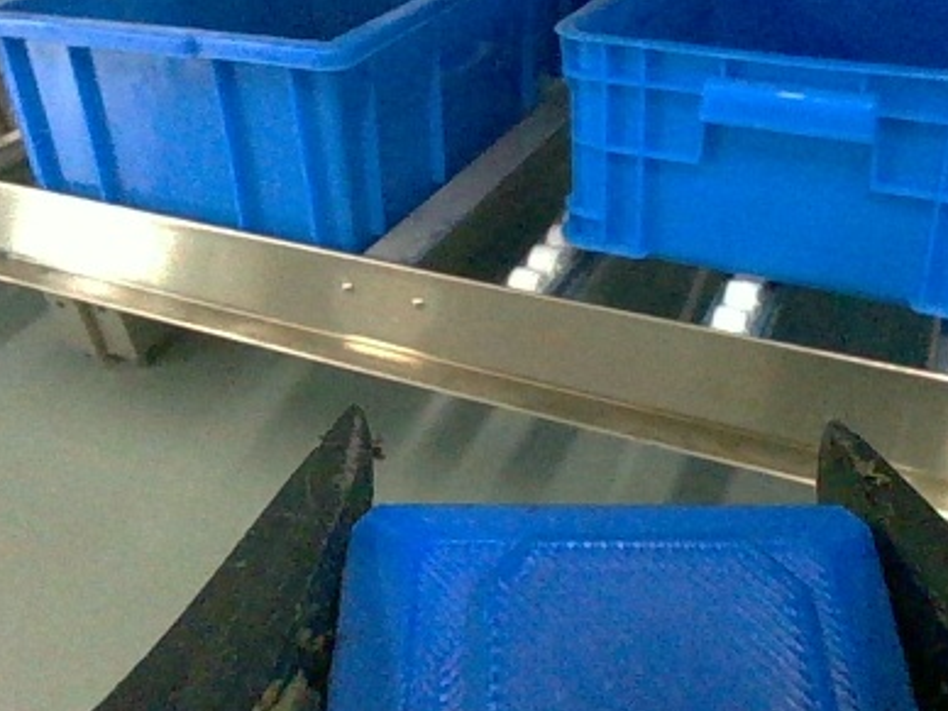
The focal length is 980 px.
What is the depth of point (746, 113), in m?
0.605
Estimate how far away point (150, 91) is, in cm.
71.9
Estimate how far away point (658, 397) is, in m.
0.629
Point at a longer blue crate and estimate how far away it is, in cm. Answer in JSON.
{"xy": [528, 646], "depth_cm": 6.9}
